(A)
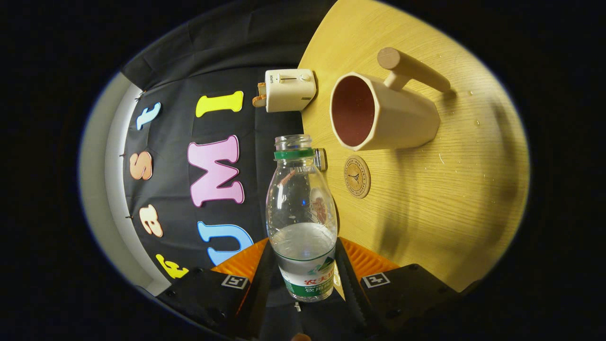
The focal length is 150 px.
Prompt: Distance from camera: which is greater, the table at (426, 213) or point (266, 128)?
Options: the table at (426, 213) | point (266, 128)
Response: point (266, 128)

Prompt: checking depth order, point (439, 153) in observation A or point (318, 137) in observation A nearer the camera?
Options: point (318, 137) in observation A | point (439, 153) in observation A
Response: point (439, 153) in observation A

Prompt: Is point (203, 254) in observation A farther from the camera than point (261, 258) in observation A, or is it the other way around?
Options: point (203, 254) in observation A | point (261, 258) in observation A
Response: point (203, 254) in observation A

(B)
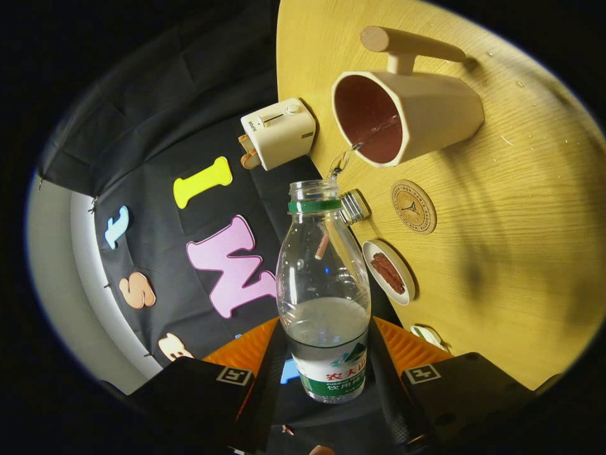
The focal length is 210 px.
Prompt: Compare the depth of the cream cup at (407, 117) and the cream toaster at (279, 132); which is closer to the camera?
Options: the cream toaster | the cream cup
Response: the cream cup

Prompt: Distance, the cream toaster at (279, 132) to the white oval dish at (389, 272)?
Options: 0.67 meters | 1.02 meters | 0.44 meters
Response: 0.44 meters

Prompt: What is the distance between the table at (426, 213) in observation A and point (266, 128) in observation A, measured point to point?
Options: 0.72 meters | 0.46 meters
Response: 0.72 meters

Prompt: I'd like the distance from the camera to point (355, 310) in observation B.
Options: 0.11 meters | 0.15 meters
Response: 0.11 meters

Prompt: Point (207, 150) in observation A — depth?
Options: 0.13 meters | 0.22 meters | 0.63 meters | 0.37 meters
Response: 0.63 meters

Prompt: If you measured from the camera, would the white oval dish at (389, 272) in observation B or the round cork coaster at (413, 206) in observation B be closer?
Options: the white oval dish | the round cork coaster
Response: the round cork coaster

